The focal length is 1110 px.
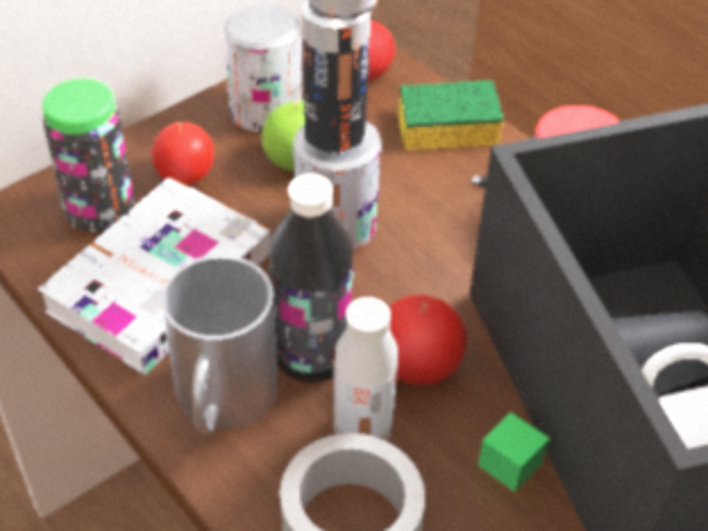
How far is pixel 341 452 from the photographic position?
0.82 meters

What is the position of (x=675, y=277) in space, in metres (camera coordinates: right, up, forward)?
(0.278, -0.012, 1.008)

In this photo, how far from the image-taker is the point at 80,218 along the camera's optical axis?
1.02m

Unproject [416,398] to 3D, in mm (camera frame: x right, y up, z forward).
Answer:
(50, -108, 914)

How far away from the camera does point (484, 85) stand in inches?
44.85

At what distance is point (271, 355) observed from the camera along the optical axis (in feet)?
2.83

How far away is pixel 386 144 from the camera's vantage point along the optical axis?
112.9cm

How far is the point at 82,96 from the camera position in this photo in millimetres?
960

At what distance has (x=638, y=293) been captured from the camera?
3.261ft

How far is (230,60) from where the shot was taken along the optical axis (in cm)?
108.7

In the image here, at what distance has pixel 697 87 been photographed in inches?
48.81
